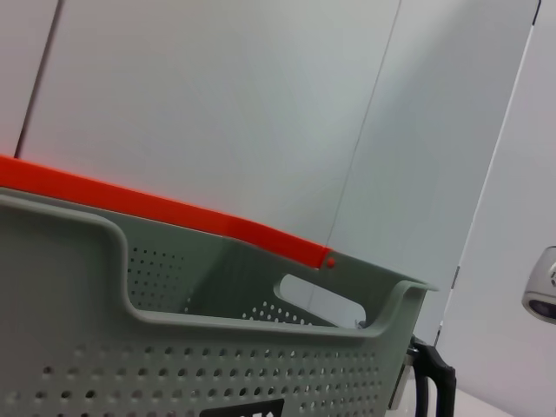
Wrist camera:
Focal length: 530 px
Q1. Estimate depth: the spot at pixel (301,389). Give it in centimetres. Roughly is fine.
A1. about 31cm

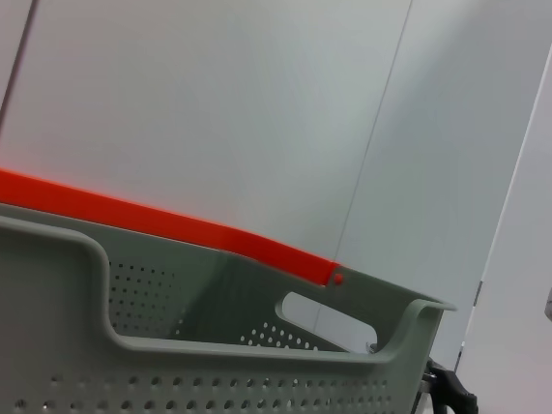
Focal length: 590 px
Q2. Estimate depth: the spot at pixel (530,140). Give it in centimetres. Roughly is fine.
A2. about 94cm

